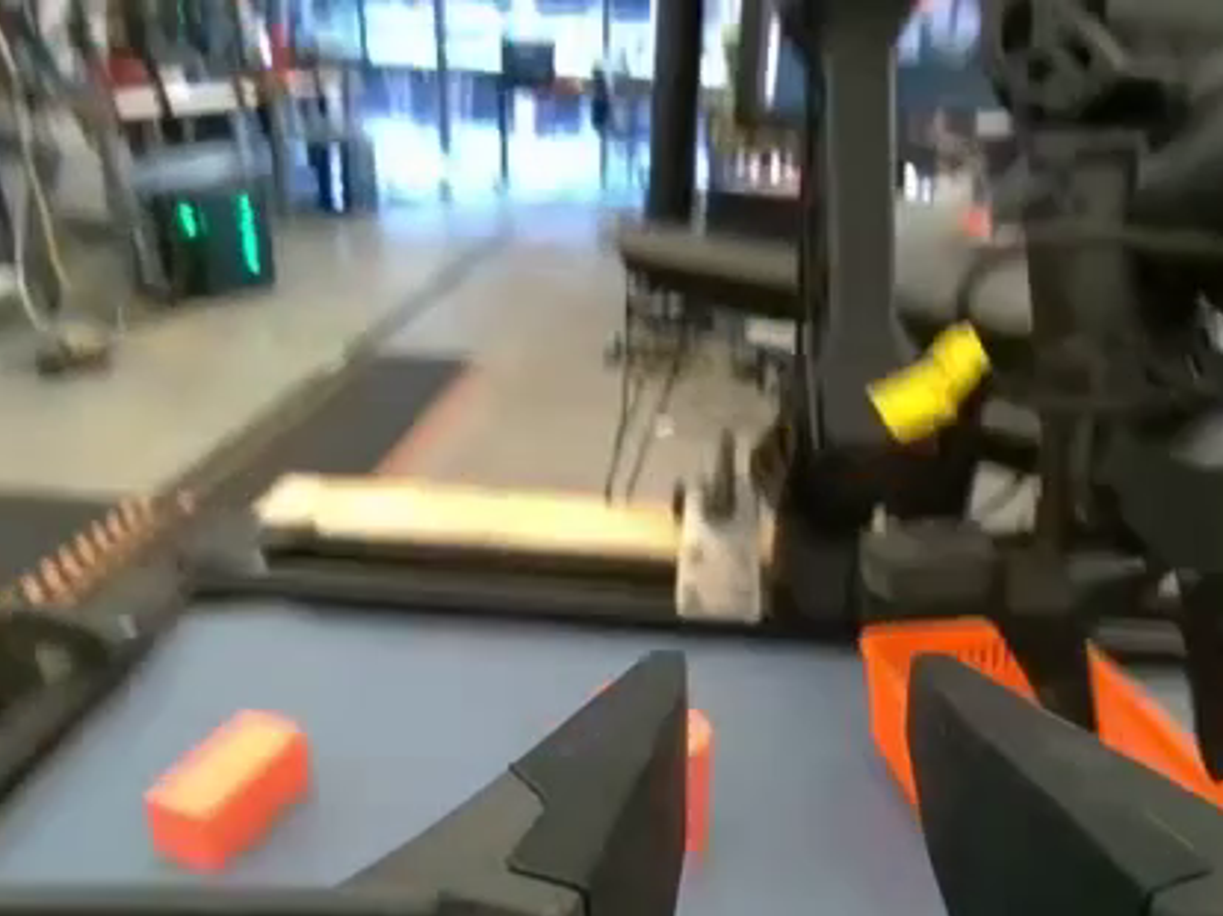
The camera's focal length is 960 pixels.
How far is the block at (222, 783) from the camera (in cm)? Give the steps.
Actual span ≈ 4.7 cm
Opposite edges: (189, 750), (268, 829)
Apparent span = √((268 - 189)² + (829 - 750)²) = 112 px
Depth = focal length · actual span / apparent span = 960 · 4.7 / 112 = 40.3 cm
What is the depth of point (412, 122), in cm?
525.3
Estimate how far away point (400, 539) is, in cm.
61.6
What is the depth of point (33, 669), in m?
0.481
